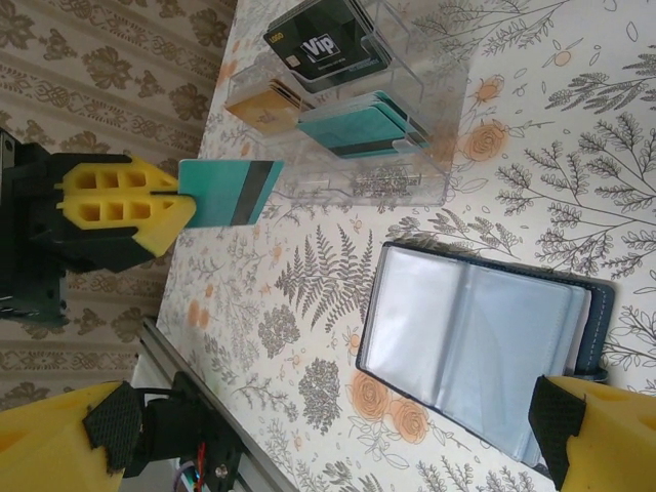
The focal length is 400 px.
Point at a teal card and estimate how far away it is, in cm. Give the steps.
Position in the image: (231, 193)
Edge pixels: (178, 193), (270, 193)
Size in the image = 270 - 178 = 92 px
Real size ~ 5.3 cm
Distance from the camera = focal length * real size / size in the image = 400 * 5.3 / 92 = 23.0 cm
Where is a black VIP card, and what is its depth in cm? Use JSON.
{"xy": [326, 46], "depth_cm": 26.6}
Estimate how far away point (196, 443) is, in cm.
46.6
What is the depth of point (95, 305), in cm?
69.2
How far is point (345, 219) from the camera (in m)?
0.368
